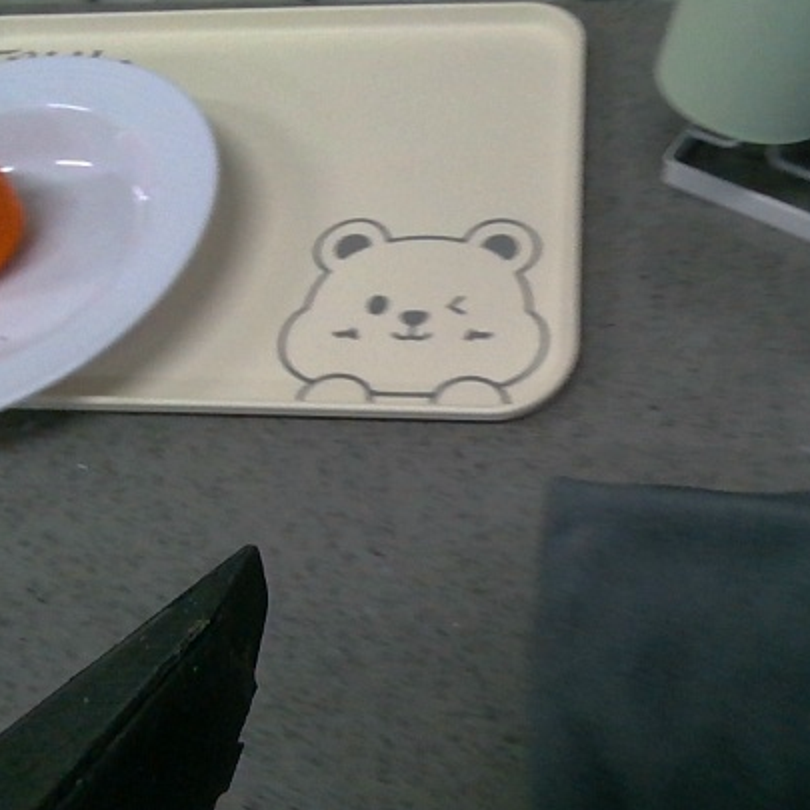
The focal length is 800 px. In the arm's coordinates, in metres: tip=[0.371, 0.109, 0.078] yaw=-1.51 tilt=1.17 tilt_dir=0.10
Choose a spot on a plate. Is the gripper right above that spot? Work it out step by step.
Plate: pixel (105, 149)
Where the gripper would land: (581, 807)
Gap right in the picture ~ -0.235 m
Gap up in the picture ~ 0.305 m
Picture right, in the arm's axes = (cos(yaw), sin(yaw)) = (cos(-1.51), sin(-1.51)) = (0.061, -0.998)
Picture up, in the arm's axes = (-sin(yaw), cos(yaw)) = (0.998, 0.061)
Move = gap right * picture right + gap up * picture up = -0.235 * (0.061, -0.998) + 0.305 * (0.998, 0.061) = (0.290, 0.253) m
Target = tip + move = (0.371, 0.109) + (0.290, 0.253) = (0.661, 0.362) m
Length of the move = sqrt(0.290**2 + 0.253**2) = 0.385 m
Lined up (within 0.02 m)? 0.385 >= 0.02, so no
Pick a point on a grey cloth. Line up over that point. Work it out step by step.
Grey cloth: pixel (723, 681)
Where the gripper would land: (581, 807)
Gap right in the picture ~ 0.046 m
Gap up in the picture ~ 0.035 m
Picture right, in the arm's axes = (cos(yaw), sin(yaw)) = (cos(-1.51), sin(-1.51)) = (0.061, -0.998)
Picture up, in the arm's axes = (-sin(yaw), cos(yaw)) = (0.998, 0.061)
Move = gap right * picture right + gap up * picture up = 0.046 * (0.061, -0.998) + 0.035 * (0.998, 0.061) = (0.038, -0.044) m
Target = tip + move = (0.371, 0.109) + (0.038, -0.044) = (0.409, 0.065) m
Length of the move = sqrt(0.038**2 + (-0.044)**2) = 0.058 m
Lined up before moving (within 0.02 m)? 0.058 >= 0.02, so no
